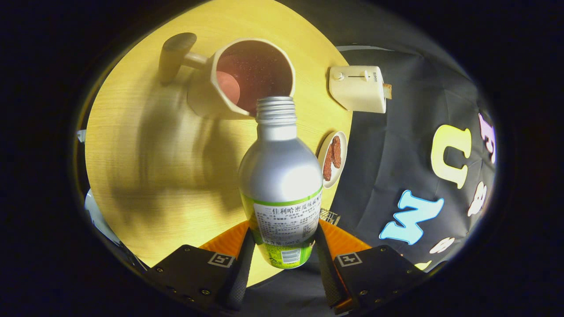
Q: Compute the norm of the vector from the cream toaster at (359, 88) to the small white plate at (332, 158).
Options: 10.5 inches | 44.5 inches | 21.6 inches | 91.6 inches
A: 10.5 inches
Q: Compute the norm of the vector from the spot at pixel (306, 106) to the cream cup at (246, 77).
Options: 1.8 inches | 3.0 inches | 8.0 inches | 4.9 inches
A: 8.0 inches
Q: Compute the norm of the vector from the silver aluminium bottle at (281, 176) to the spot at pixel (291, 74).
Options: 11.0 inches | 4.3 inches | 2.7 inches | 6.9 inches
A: 4.3 inches
